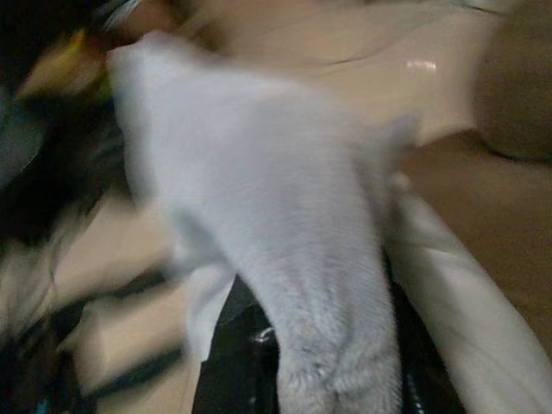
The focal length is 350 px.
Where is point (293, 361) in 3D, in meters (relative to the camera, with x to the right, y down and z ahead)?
(0.003, 0.027, 0.058)

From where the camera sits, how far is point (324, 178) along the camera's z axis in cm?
6.6

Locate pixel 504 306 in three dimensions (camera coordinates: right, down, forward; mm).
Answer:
(68, 31, 102)

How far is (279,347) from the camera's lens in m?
0.06

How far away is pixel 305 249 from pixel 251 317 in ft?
0.06

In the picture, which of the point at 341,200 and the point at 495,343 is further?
the point at 495,343

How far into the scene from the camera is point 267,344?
6.2cm

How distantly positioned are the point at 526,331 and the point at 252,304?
0.08m

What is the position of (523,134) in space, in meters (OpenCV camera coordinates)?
(0.361, -0.100, 0.503)

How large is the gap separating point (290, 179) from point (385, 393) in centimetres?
4.0

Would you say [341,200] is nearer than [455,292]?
Yes

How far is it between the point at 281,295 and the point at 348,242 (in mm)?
15

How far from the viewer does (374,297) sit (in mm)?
61

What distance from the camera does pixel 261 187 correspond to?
0.07 metres

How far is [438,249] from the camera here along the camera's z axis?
0.351ft

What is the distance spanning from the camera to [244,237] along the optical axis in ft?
0.21

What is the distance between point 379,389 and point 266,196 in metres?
0.04

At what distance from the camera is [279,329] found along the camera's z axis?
0.06m

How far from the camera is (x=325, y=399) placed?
0.186 ft

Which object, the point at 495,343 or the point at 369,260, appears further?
the point at 495,343
